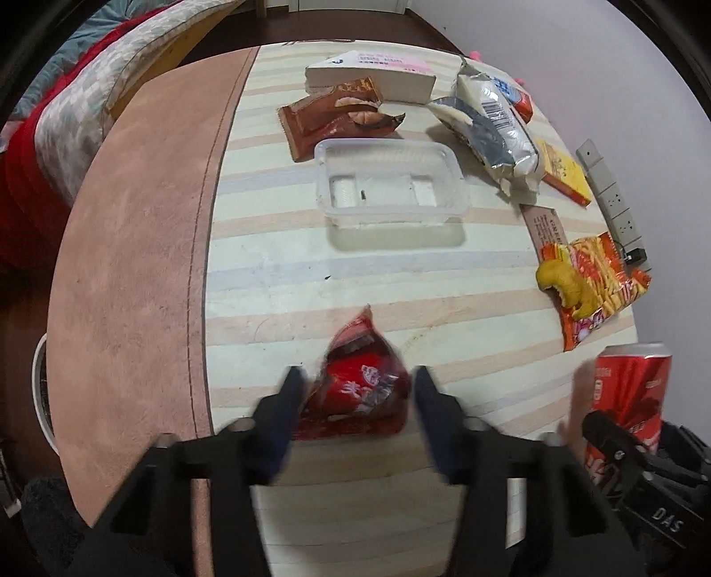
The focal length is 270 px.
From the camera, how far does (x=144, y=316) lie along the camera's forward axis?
0.440 ft

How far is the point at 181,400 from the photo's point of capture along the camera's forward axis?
0.126 meters

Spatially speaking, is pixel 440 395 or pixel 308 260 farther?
pixel 308 260

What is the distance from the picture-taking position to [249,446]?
0.225 feet

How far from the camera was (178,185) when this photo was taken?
6.22 inches

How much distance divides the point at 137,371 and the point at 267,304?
3.93 inches

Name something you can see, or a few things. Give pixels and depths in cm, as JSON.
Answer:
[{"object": "crumpled red foil wrapper", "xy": [360, 391], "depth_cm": 10.9}]

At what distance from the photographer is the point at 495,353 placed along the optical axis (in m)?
0.151

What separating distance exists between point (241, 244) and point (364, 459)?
5.60 inches

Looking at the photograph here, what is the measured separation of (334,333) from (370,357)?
0.035 meters

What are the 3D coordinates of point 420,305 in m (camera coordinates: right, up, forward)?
(0.035, -0.003, 0.153)

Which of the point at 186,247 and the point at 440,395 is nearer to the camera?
the point at 440,395

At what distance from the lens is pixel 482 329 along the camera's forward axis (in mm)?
154

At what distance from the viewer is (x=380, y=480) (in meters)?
0.127

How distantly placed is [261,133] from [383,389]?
20.0 centimetres

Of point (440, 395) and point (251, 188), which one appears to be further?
point (251, 188)

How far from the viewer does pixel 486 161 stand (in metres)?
0.166

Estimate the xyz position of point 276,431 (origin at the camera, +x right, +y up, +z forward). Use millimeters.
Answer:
(-26, -41, 77)
